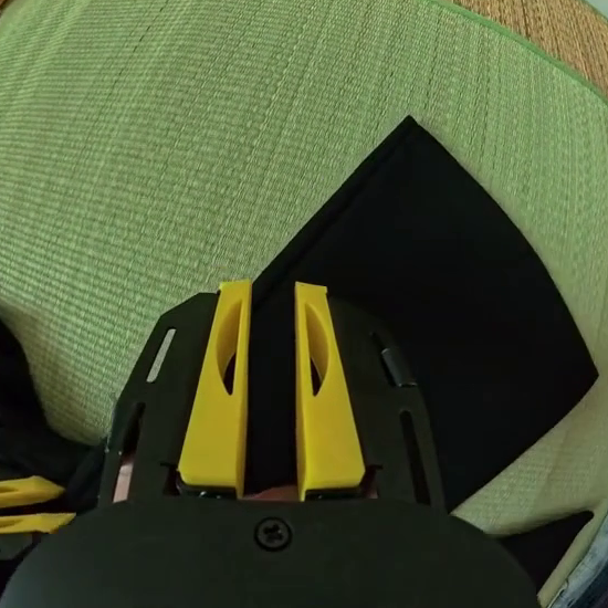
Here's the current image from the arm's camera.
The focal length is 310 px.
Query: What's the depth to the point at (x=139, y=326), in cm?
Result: Roughly 22.3 cm.
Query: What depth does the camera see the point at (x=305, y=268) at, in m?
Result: The point at (x=305, y=268) sits about 0.229 m away.
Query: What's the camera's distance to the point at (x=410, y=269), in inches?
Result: The point at (x=410, y=269) sits about 9.1 in away.
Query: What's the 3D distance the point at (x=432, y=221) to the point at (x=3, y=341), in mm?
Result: roughly 401 mm
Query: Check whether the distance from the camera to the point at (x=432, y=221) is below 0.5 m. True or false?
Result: True.
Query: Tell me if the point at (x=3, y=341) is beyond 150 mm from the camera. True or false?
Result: True.
